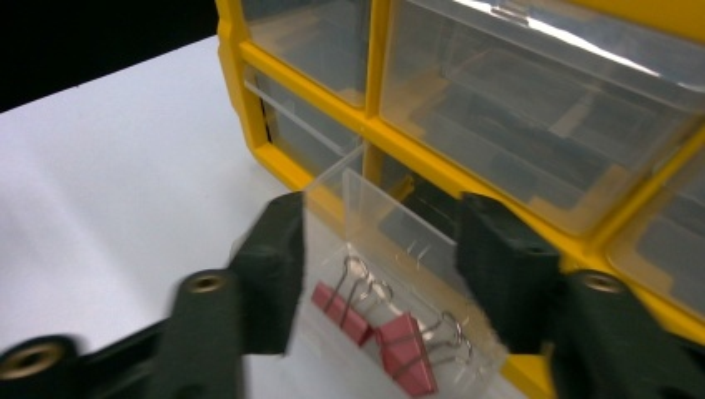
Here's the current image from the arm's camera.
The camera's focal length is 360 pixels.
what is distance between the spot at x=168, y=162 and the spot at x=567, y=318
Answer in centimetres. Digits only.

35.4

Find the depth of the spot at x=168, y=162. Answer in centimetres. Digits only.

34.3

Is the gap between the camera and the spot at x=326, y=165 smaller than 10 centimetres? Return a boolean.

False

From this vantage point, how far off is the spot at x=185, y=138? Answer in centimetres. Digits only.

36.4

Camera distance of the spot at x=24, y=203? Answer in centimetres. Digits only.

30.6

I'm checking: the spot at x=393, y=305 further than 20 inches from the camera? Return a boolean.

False

